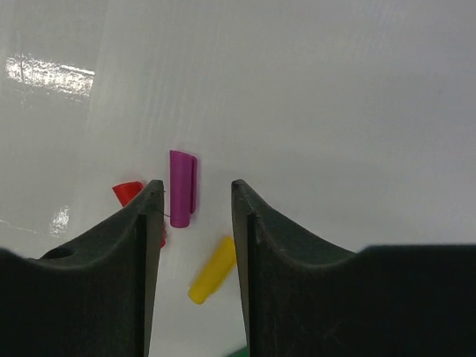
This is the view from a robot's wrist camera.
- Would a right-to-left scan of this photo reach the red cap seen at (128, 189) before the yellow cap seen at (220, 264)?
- No
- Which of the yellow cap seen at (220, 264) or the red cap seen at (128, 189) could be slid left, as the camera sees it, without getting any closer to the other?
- The red cap
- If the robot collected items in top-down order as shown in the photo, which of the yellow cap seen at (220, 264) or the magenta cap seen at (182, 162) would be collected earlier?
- The magenta cap
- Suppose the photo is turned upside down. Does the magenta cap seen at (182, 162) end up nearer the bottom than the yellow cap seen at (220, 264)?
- Yes
